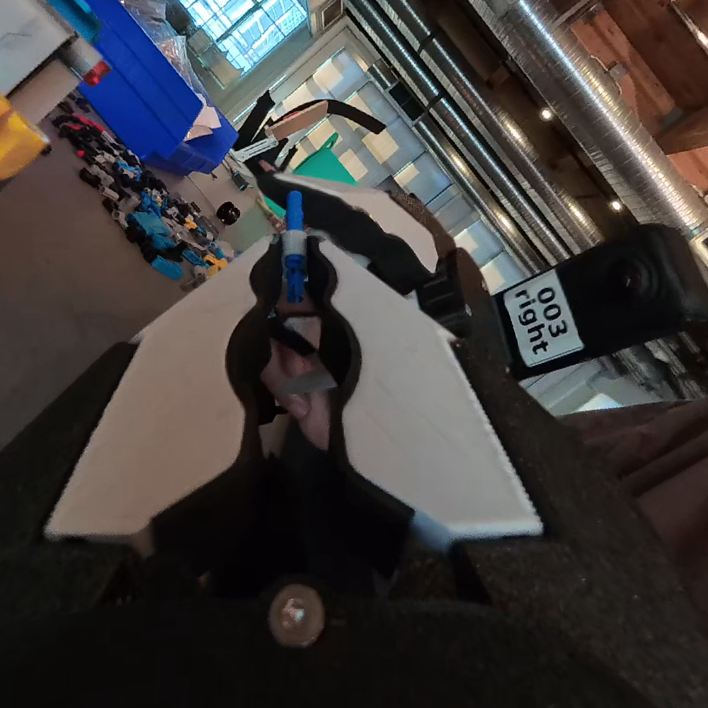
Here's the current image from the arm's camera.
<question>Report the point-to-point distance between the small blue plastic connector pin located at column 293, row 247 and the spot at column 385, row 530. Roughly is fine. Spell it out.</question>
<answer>Eight centimetres.</answer>
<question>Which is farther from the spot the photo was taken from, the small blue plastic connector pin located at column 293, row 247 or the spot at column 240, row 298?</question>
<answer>The small blue plastic connector pin located at column 293, row 247.</answer>
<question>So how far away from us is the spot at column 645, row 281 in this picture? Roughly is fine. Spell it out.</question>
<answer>Twenty-one centimetres.</answer>
